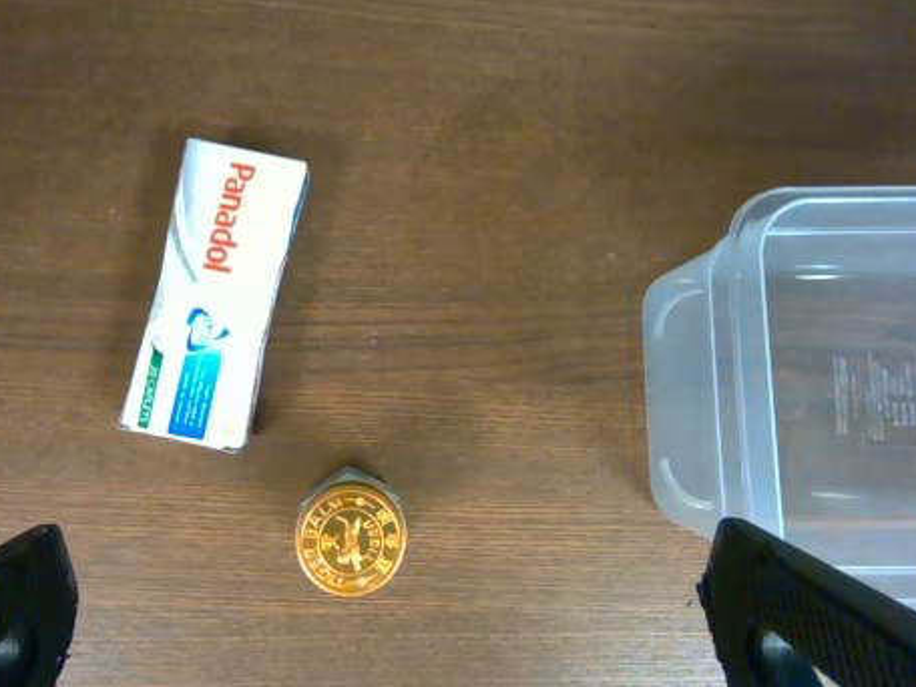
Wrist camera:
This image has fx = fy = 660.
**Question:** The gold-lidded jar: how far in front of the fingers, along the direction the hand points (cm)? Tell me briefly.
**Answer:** Approximately 10.6 centimetres.

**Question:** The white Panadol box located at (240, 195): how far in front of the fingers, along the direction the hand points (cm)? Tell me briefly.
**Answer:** Approximately 19.2 centimetres.

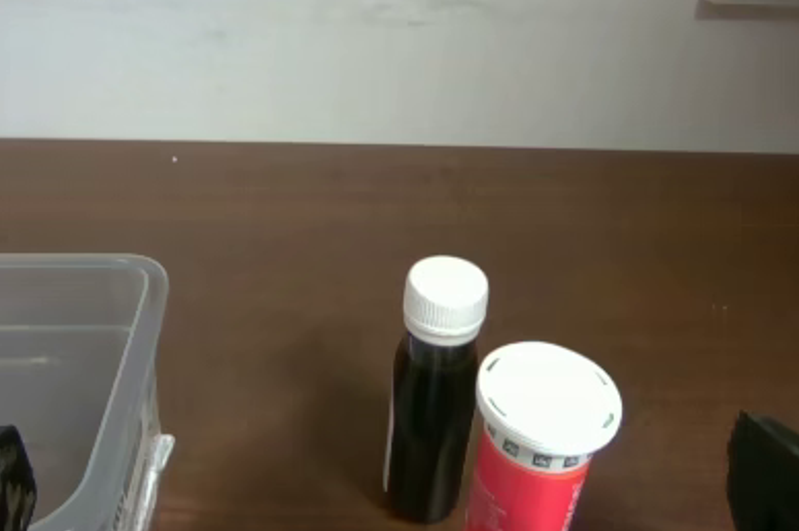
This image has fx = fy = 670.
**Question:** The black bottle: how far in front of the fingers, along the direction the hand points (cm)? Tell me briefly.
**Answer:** Approximately 12.5 centimetres.

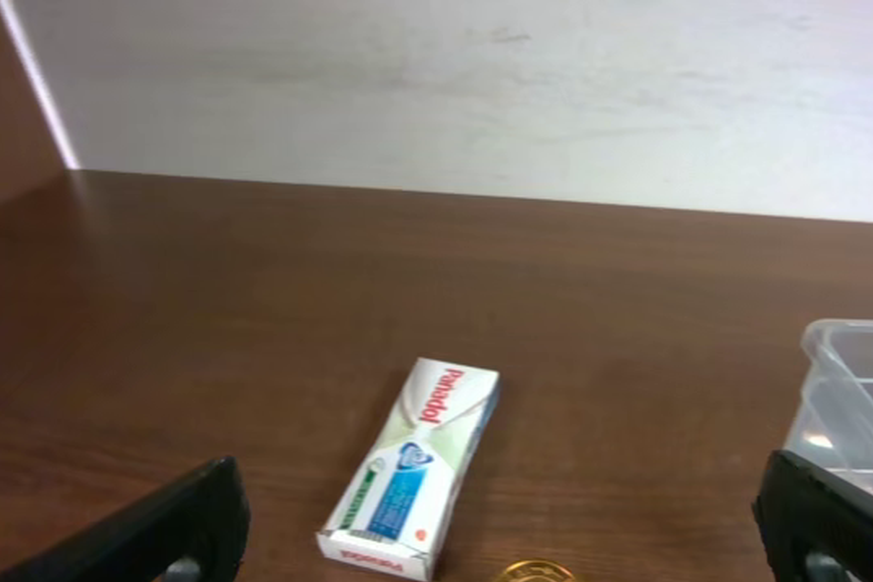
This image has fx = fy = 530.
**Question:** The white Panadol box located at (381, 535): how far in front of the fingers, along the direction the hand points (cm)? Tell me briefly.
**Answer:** Approximately 8.4 centimetres.

